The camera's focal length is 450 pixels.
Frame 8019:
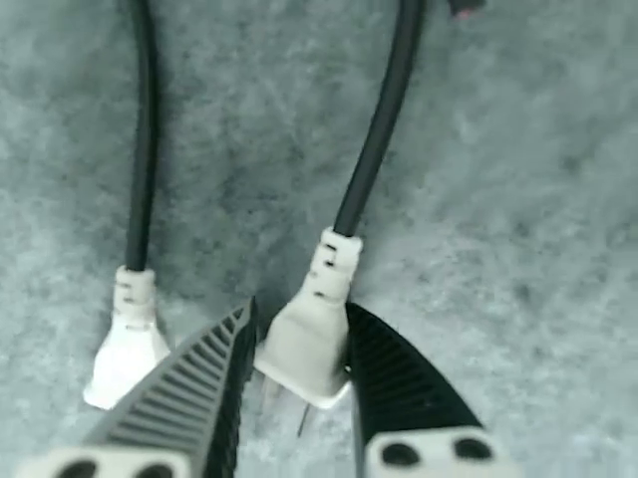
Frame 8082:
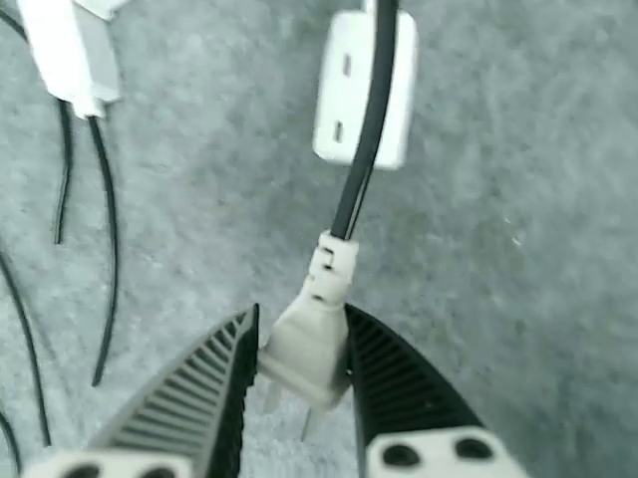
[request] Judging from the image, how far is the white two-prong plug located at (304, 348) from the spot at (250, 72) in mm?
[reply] Around 120 millimetres.
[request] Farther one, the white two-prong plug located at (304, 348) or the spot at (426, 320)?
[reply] The spot at (426, 320).
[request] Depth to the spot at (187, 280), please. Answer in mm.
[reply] Around 201 millimetres.
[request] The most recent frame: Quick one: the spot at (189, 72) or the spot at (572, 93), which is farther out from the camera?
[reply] The spot at (189, 72).
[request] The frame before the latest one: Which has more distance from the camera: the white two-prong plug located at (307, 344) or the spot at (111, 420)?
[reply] The white two-prong plug located at (307, 344).
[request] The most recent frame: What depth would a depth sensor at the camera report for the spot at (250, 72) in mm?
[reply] Around 181 millimetres.
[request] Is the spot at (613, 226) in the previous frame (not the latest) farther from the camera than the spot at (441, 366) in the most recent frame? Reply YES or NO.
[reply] NO.
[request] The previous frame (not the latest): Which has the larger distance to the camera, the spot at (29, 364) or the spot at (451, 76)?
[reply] The spot at (29, 364).
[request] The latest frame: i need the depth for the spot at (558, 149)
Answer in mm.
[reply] Around 153 millimetres.
